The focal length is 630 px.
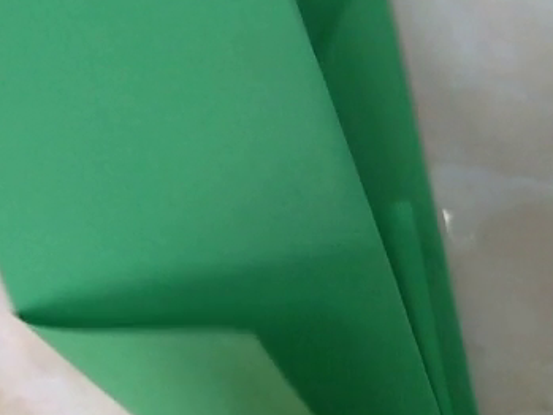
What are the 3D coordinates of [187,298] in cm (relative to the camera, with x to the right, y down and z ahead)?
(-1.4, 1.4, 9.4)

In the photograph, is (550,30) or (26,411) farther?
(26,411)

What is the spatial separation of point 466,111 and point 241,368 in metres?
0.055

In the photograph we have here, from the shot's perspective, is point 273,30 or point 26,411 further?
point 26,411

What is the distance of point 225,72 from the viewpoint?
0.296ft

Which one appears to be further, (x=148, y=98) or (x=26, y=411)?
(x=26, y=411)

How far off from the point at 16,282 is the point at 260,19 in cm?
6.4

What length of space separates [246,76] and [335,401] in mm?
48

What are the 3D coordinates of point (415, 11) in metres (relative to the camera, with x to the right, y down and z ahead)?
(0.023, -0.032, 0.108)

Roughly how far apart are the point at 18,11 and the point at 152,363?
62mm

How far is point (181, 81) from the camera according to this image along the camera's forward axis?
9.3cm

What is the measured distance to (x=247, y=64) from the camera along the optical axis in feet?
0.293

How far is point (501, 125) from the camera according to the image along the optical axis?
4.06 inches

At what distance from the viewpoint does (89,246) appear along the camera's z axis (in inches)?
4.03

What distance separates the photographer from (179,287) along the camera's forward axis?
9.5 centimetres

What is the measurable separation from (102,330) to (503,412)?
6.8 centimetres

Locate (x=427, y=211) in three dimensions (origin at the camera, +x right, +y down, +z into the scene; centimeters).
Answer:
(2.5, 0.1, 10.6)

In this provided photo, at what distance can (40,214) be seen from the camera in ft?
0.350

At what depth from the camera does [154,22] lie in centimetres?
9.4

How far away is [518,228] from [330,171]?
3.6cm

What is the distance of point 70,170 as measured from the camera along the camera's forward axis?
103mm
